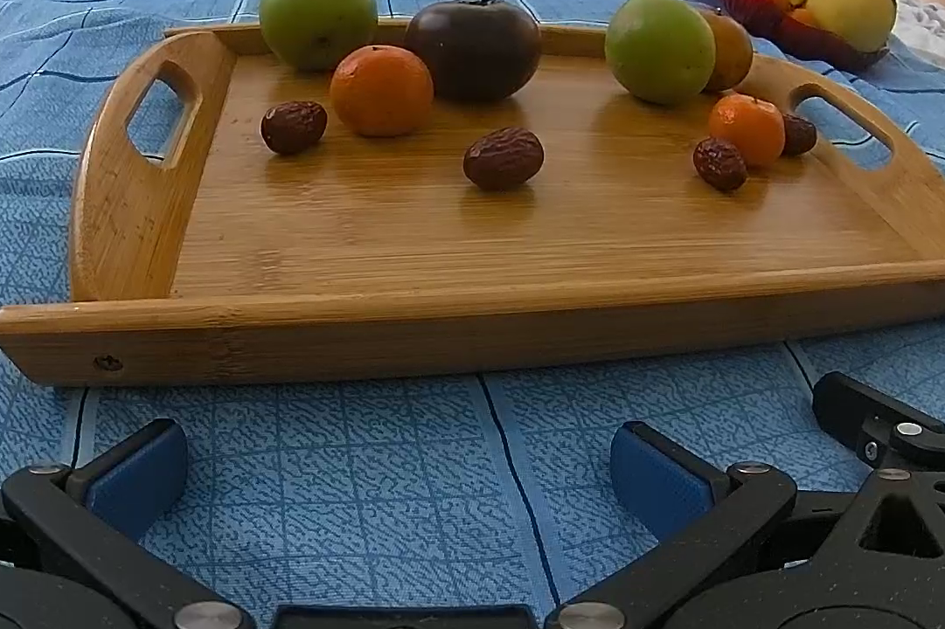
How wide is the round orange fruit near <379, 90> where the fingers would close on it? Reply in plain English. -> The round orange fruit near <379, 90>: about 4.2cm.
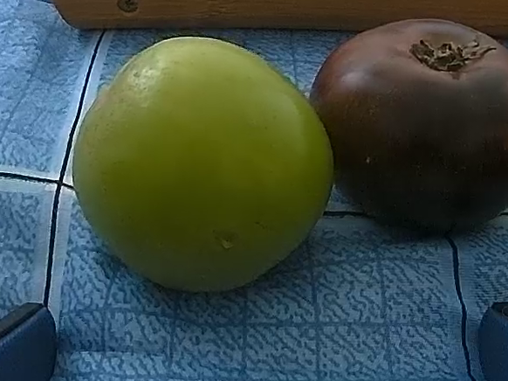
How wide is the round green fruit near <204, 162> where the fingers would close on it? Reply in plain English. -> The round green fruit near <204, 162>: about 5.4cm.
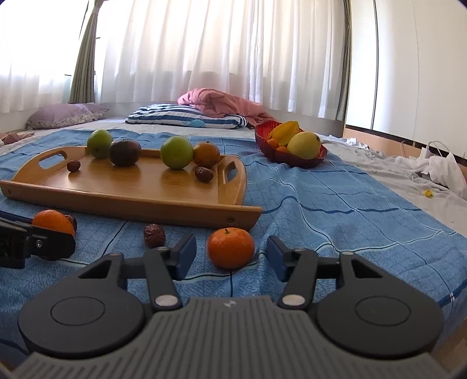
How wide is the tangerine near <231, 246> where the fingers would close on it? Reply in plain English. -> The tangerine near <231, 246>: about 3.6cm.
